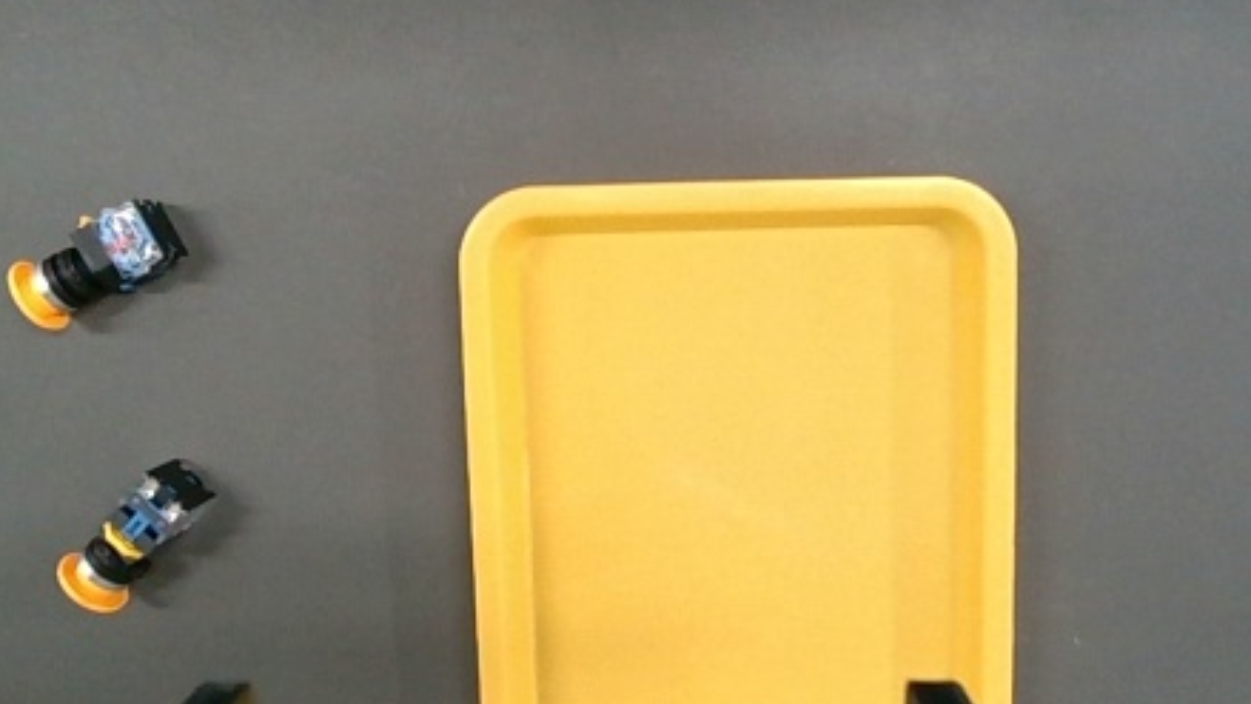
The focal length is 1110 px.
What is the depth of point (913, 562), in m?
0.570
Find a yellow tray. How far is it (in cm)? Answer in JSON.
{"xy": [739, 503], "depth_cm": 57.1}
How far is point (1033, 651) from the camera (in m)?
0.574
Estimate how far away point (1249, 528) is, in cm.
56.1
